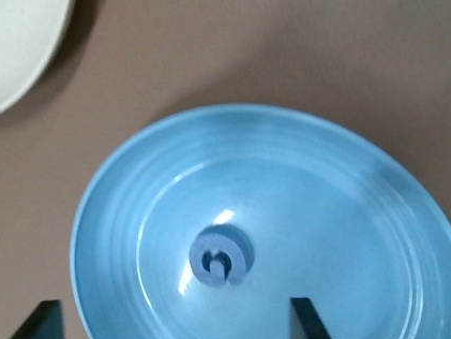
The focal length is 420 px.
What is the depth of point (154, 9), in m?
0.20
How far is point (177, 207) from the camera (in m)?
0.22
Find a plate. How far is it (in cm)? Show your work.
Pixel: (339, 226)
Edges: (74, 293), (444, 216)
Size in the image = √((444 - 74)² + (293 - 216)²) = 378 px
True size ≈ 18.6 cm
Distance = focal length · true size / size in the image = 420 · 18.6 / 378 = 20.7 cm
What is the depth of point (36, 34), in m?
0.22
